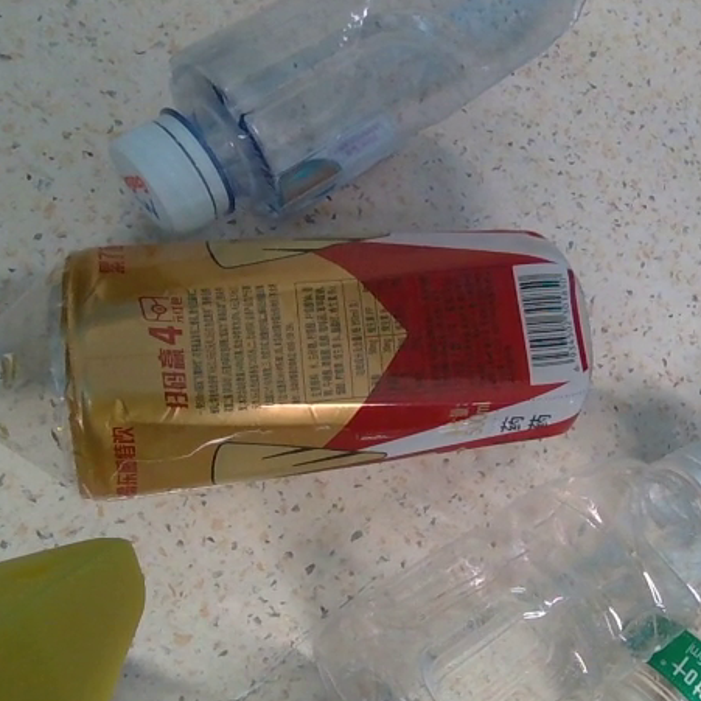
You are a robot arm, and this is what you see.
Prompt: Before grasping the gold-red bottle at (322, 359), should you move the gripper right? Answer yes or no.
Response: no

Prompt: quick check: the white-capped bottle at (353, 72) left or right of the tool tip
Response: left

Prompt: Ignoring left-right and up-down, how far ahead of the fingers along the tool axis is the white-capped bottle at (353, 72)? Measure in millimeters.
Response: 128 millimeters

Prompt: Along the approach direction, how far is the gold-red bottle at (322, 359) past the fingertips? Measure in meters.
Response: 0.06 meters

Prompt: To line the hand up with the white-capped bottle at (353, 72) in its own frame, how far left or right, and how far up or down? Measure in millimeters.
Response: 26 millimeters to the left; 65 millimeters up

